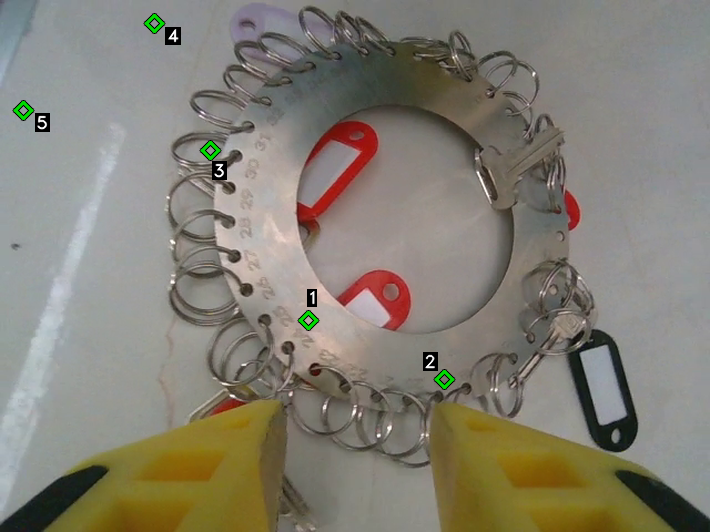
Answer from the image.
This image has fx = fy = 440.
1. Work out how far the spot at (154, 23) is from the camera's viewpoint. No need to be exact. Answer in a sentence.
The distance between the camera and the spot at (154, 23) comes out to 16 centimeters.
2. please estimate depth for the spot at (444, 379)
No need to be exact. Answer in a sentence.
The distance from the camera to the spot at (444, 379) is 16 centimeters.
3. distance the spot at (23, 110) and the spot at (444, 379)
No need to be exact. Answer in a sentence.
The actual distance between the spot at (23, 110) and the spot at (444, 379) is close to 17 centimeters.
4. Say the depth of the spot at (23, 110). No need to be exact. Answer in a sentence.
The distance from the camera to the spot at (23, 110) is 14 centimeters.
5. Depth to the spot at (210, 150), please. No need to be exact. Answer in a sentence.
Along the camera's viewing axis, the spot at (210, 150) is 15 centimeters out.
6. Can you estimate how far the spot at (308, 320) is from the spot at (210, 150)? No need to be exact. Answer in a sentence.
The straight-line distance between the spot at (210, 150) and the spot at (308, 320) is 7 centimeters.
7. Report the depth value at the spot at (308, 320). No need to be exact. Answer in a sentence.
The depth of the spot at (308, 320) is 15 centimeters.
